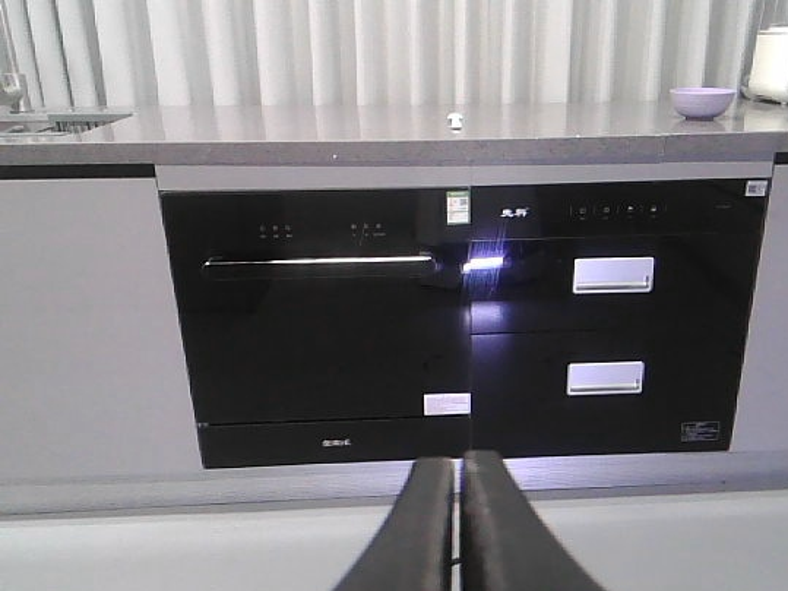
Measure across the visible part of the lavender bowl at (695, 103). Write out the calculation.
Real size ≈ 11.2 cm
Edge pixels: (673, 103), (730, 103)
Size in the image = 730 − 673 = 57 px
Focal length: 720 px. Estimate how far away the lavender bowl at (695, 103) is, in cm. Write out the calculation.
Distance = focal length × real size ÷ size in the image = 720 × 11.2 ÷ 57 = 141.5 cm
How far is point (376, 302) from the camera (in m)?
1.457
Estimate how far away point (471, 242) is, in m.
1.424
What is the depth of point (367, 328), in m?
1.479
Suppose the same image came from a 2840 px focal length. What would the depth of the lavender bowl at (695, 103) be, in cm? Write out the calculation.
Distance = focal length × real size ÷ size in the image = 2840 × 11.2 ÷ 57 = 558.0 cm
